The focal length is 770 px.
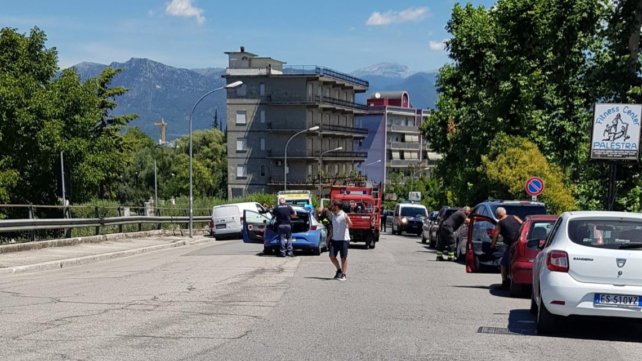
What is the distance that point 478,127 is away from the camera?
43.3 m

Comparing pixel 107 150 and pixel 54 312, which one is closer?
pixel 54 312

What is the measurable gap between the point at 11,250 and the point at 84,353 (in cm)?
1312

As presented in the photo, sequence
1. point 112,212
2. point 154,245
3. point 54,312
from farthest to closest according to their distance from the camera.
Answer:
1. point 112,212
2. point 154,245
3. point 54,312

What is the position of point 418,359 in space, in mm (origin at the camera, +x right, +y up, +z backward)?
(996, -1819, -7836)

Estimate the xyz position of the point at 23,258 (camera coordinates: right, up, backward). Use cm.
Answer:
(-730, -191, -1886)

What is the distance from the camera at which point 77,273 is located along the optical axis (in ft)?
56.3

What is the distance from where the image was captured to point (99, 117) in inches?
1500

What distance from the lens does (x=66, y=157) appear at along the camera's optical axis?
3503cm

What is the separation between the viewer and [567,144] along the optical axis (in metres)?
33.6

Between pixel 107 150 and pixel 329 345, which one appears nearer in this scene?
pixel 329 345

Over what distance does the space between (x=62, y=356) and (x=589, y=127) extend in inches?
1145

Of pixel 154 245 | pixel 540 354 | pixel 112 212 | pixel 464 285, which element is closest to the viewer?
pixel 540 354

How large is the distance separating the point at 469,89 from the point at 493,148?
9.67 meters

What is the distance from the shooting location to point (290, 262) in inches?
816

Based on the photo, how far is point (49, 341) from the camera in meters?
8.47

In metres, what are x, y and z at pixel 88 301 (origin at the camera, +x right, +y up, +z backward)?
(-3.65, -1.89, -12.05)

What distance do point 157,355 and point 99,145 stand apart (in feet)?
103

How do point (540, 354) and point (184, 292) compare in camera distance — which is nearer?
point (540, 354)

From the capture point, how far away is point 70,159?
35.3m

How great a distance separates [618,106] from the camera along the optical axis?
21594 mm

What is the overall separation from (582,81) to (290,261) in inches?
565

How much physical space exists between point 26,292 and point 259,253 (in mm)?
12060
